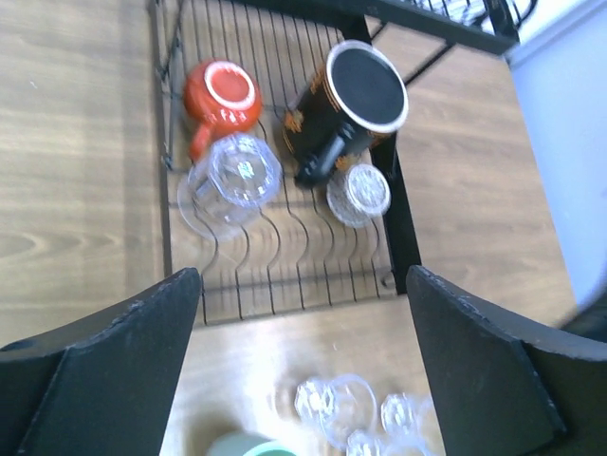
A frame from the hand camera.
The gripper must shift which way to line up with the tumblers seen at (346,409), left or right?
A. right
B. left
A
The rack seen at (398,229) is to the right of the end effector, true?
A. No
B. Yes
B
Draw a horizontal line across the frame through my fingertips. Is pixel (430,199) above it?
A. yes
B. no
A
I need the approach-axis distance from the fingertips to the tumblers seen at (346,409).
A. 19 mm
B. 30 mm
B
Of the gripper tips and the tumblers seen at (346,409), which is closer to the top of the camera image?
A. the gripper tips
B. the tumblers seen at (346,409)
A
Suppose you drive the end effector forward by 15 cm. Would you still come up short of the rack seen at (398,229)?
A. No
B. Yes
B
